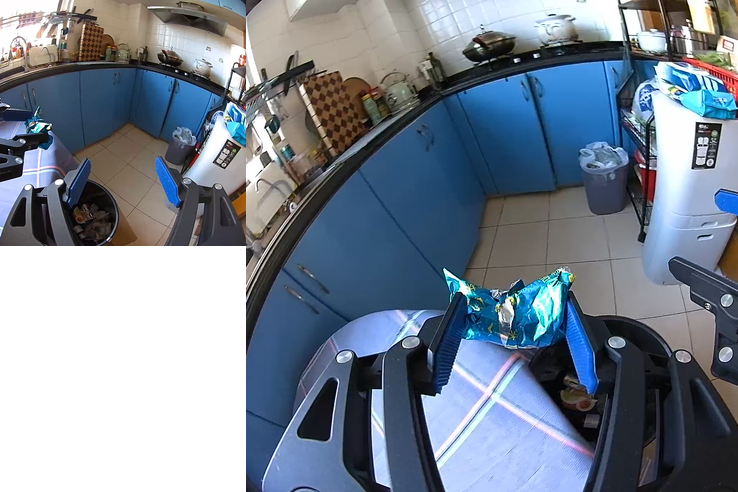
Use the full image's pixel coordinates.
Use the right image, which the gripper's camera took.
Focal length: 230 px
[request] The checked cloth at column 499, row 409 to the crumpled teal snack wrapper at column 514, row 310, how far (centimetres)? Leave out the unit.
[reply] 17.7
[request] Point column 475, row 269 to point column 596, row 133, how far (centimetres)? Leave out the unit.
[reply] 95.7
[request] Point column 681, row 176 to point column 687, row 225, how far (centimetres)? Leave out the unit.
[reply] 18.6
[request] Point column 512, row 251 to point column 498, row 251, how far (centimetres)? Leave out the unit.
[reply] 7.8
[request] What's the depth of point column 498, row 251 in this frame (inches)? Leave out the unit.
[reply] 48.3
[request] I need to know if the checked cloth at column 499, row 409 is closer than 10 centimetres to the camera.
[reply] No
